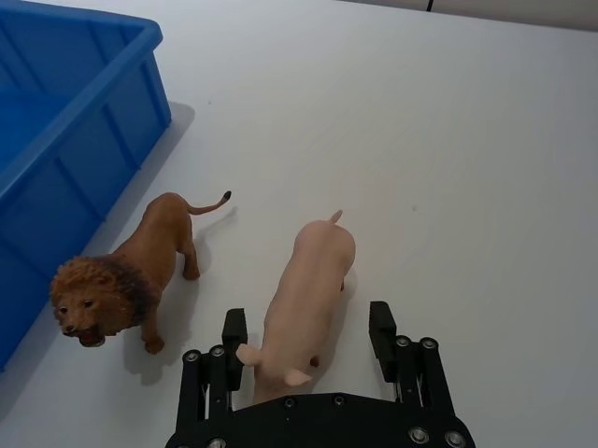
**Camera distance of the pig at column 305, row 280?**
6.4 inches.

**How much distance separates the camera from the point at column 471, row 186?**
10.0 inches.

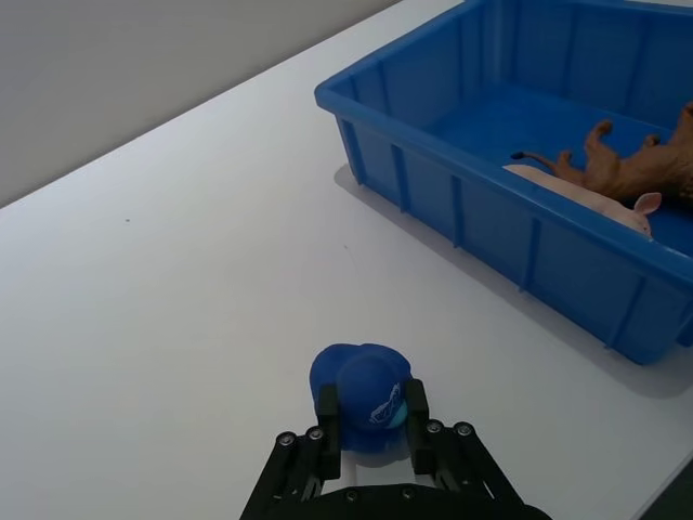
**Camera distance of the dark blue toy at column 362, row 388?**
6.6 inches.

**How much distance separates the camera from the point at column 354, row 193?**
12.0 inches.

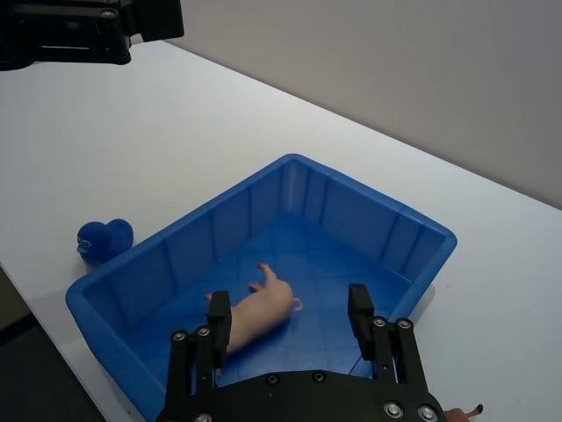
**Camera distance of the point at column 169, row 214?**
15.3 inches.

**How much distance separates the camera from the doll at column 259, row 312?**
10.4 inches.

